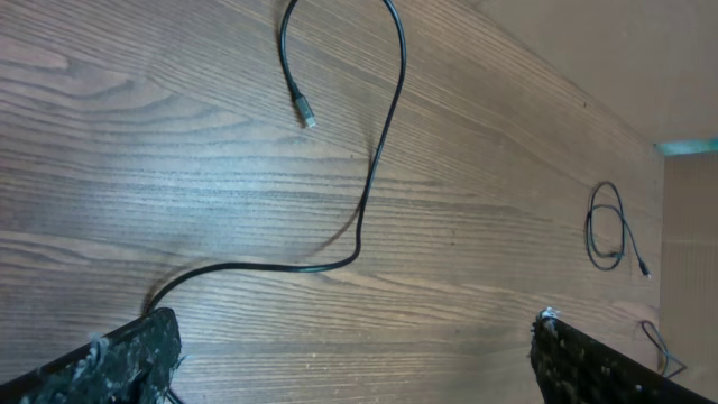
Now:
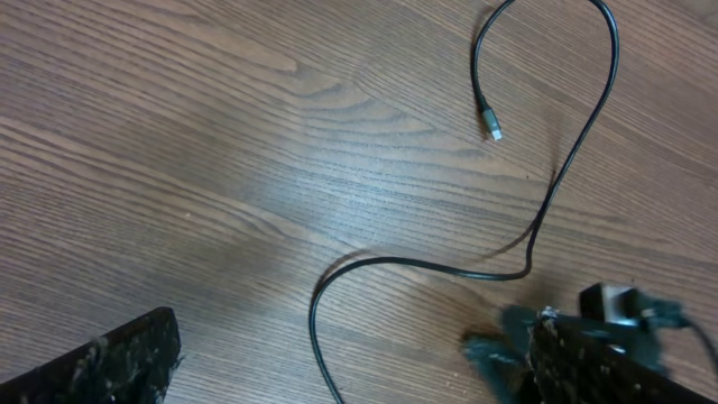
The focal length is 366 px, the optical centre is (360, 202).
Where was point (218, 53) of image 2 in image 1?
out of view
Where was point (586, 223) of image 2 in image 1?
[409, 191]
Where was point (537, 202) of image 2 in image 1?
[364, 178]
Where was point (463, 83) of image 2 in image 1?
[274, 71]
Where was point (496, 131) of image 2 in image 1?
[310, 119]
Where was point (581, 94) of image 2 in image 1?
[389, 75]
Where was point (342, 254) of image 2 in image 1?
[169, 265]
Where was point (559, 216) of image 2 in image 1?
[385, 187]
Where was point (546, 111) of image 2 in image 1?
[360, 93]
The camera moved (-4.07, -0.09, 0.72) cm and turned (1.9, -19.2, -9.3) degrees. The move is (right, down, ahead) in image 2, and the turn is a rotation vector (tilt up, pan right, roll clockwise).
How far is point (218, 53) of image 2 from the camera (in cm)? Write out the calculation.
In image 1: out of view, so can't triangulate
Estimated depth ≈ 28.3 cm
